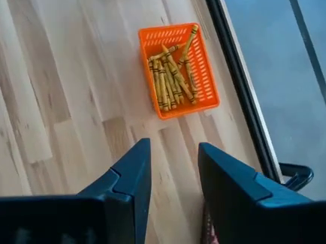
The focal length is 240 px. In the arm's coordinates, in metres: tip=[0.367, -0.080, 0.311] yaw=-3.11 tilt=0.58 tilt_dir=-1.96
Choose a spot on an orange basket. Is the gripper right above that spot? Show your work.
Orange basket: at (177, 70)
Spot straight below the gripper: (114, 150)
Error right in the picture ≈ 0.109 m
Error up in the picture ≈ 0.147 m
Picture right, in the arm's axes = (cos(yaw), sin(yaw)) = (cos(-3.11), sin(-3.11)) = (-1.000, -0.032)
Picture up, in the arm's axes = (-sin(yaw), cos(yaw)) = (0.032, -1.000)
Move = error right × picture right + error up × picture up = 0.109 × (-1.000, -0.032) + 0.147 × (0.032, -1.000) = (-0.104, -0.150) m
Target = tip + move = (0.367, -0.080) + (-0.104, -0.150) = (0.263, -0.230) m
Distance to move = √((-0.104)² + (-0.150)²) = 0.183 m
Lined up (within 0.02 m)? 0.183 ≥ 0.02, so no
